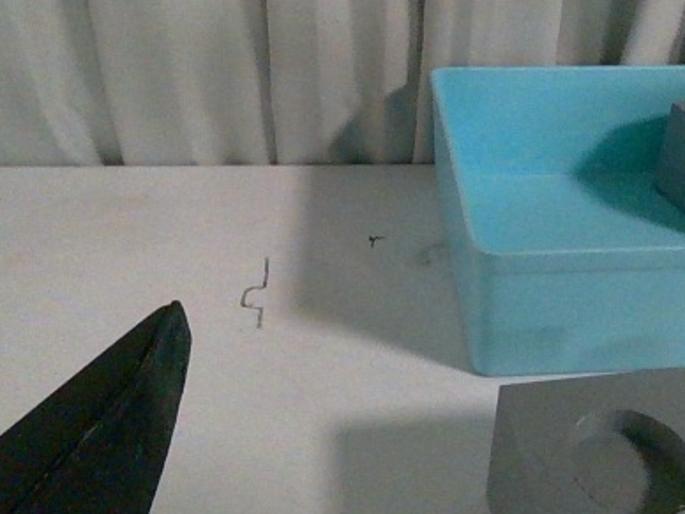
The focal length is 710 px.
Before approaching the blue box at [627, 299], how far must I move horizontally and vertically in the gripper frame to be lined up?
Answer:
11.9 cm to the right; 18.9 cm down
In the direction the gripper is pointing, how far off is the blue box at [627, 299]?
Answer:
22.1 cm
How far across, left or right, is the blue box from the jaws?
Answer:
11.9 cm to the right
